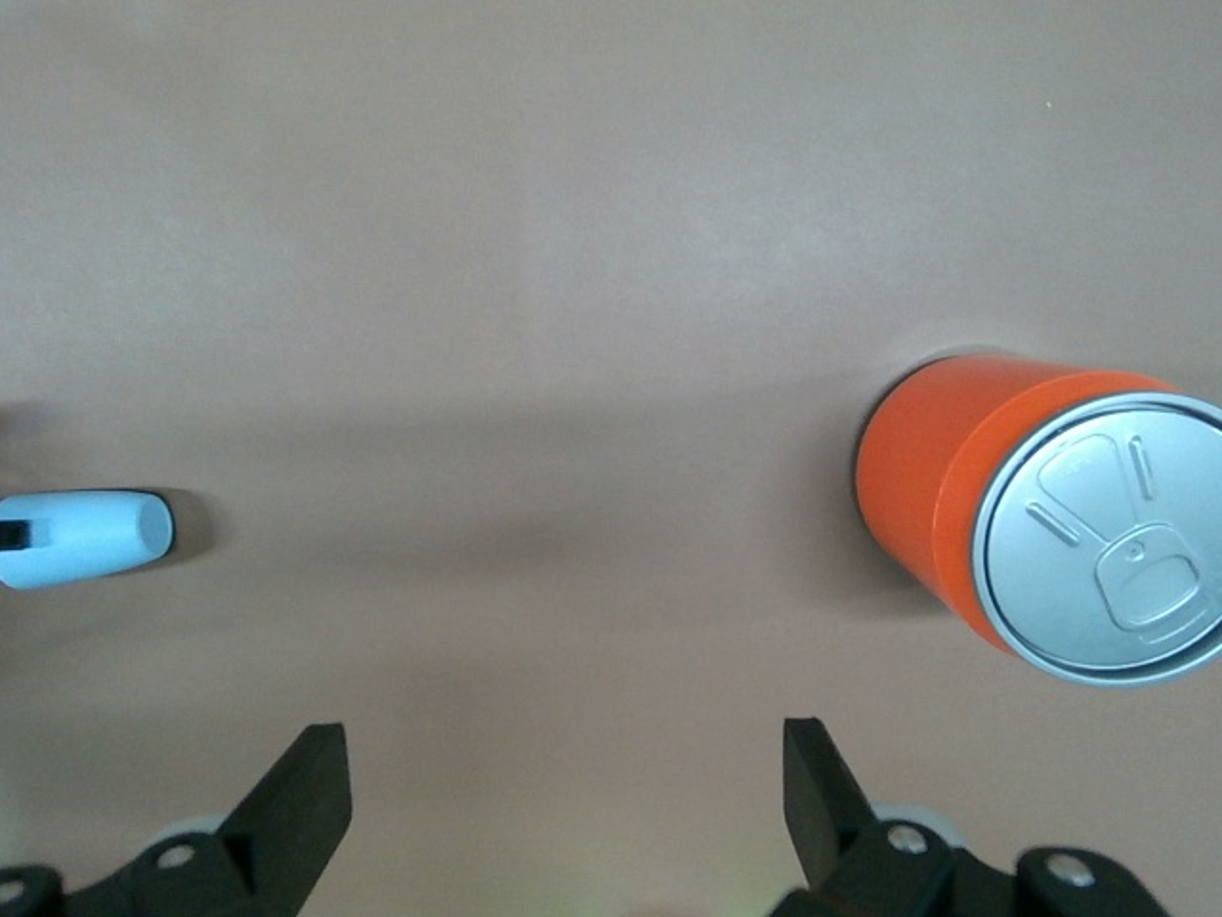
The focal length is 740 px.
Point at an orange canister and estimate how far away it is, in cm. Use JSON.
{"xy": [1045, 495], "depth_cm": 39.3}
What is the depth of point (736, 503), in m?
0.610
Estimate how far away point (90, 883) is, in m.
0.719
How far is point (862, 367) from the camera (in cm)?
58.3
